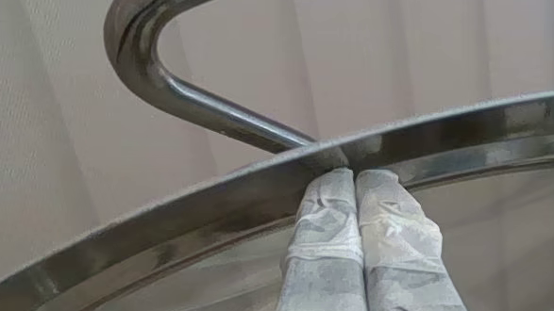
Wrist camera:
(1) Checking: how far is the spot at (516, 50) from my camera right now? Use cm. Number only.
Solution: 48.3
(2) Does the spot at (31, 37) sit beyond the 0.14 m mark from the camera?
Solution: yes
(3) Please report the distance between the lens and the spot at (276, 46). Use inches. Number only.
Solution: 15.8
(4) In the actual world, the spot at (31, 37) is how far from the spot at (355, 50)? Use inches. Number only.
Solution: 7.9
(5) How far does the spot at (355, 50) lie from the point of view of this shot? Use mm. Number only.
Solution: 424
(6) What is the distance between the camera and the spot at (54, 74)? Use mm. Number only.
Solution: 354
